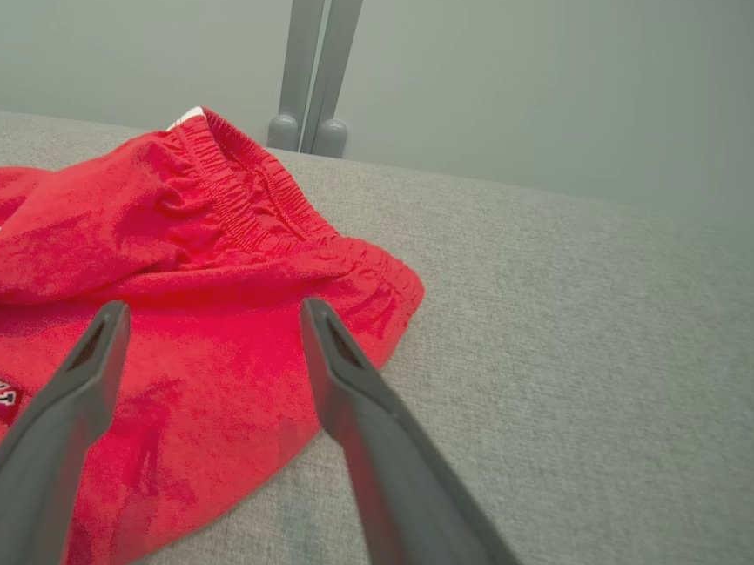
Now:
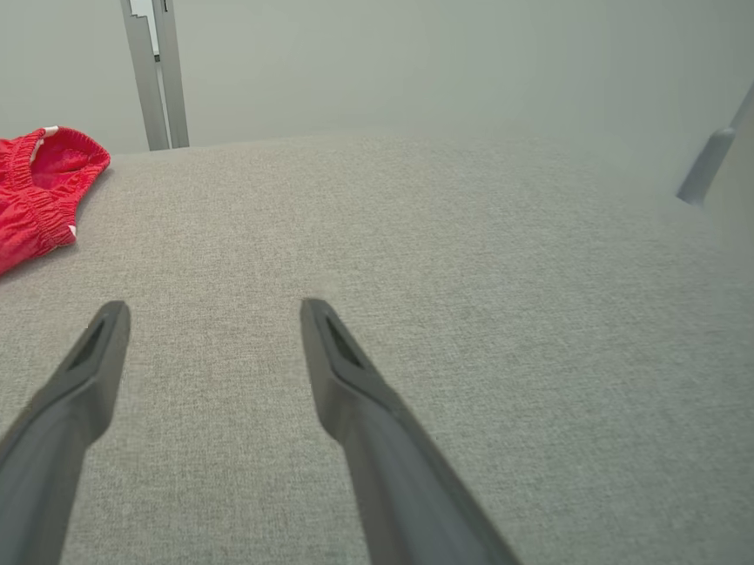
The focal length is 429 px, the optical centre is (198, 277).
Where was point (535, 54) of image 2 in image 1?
out of view
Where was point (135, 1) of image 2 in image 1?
out of view
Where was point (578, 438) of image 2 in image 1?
out of view
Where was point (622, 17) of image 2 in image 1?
out of view
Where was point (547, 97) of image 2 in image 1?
out of view
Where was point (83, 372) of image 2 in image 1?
on the gripper
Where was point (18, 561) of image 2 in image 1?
on the gripper
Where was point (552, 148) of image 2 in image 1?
out of view
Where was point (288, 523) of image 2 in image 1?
out of view
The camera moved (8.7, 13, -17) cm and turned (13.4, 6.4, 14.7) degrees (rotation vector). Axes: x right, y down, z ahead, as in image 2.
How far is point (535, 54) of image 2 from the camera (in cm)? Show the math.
Match in image 1: out of view, so can't triangulate
Estimated depth ≈ 68.3 cm
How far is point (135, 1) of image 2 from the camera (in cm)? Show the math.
Match in image 1: out of view, so can't triangulate
Estimated depth ≈ 64.9 cm
